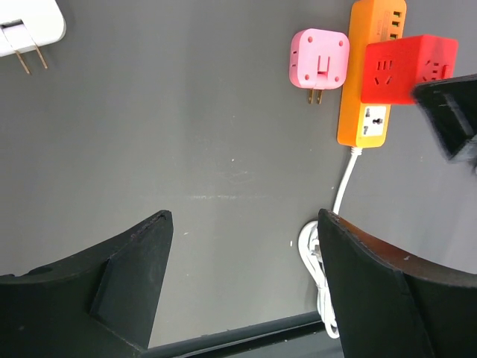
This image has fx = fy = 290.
Input: The gripper is over the pink adapter at [320, 51] and must go to the plug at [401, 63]. Which way across the image should it move, left or right?
Output: right
Input: Want the plug farther from the image centre? Push it from which side, left or right?
Output: left
Input: If the arm reached for the image centre instead of the pink adapter at [320, 51], which way would it be off from the pink adapter at [320, 51], left or right?
Output: left
